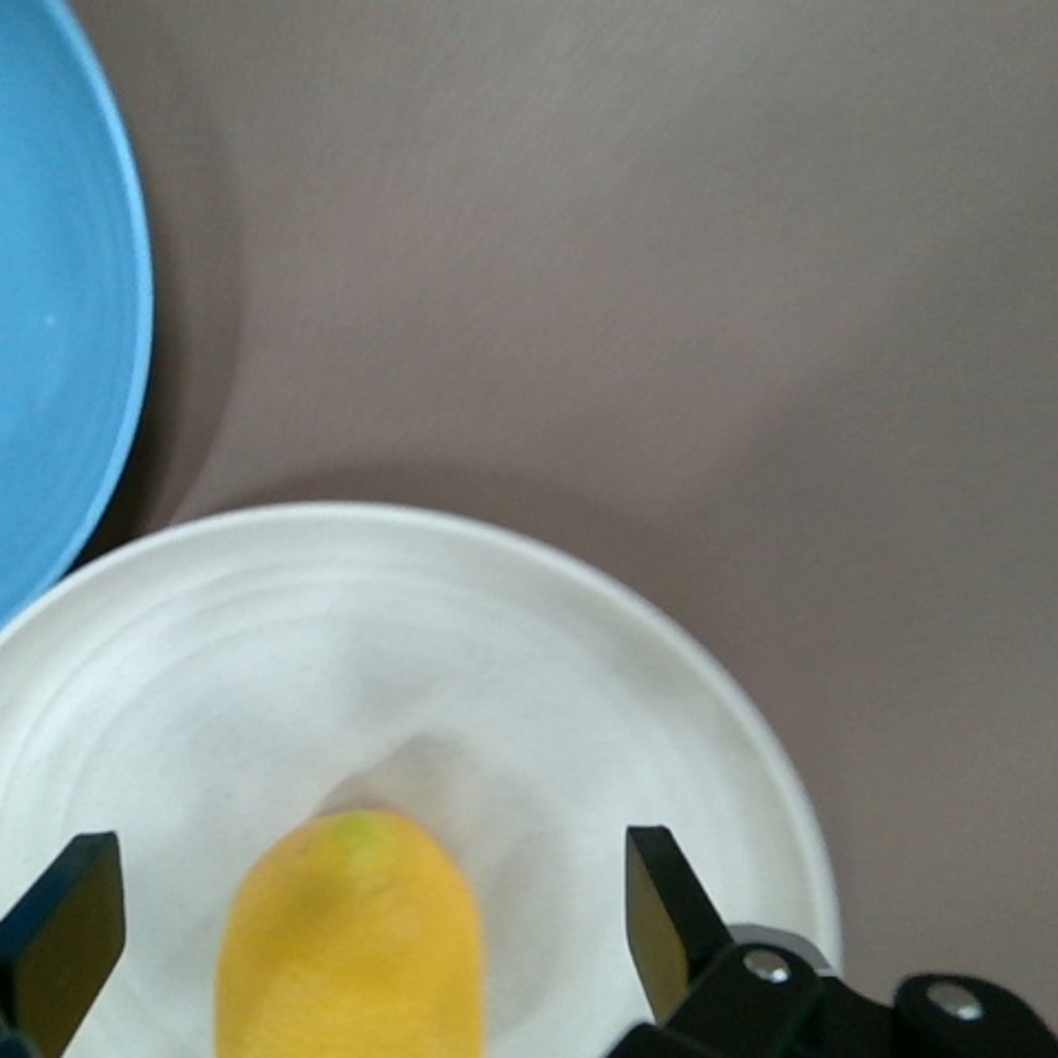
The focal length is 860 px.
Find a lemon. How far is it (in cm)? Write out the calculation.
Position in the image: (353, 937)
Endpoints: (225, 933), (481, 933)
Size in pixels = 481 - 225 = 256 px
Actual size ≈ 5.6 cm
Depth = focal length × actual size / size in pixels = 860 × 5.6 / 256 = 18.8 cm
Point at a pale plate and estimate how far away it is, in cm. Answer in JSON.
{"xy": [164, 730], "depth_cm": 21.3}
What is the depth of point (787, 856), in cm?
19.7
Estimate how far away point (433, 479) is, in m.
0.211
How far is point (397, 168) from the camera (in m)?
0.199
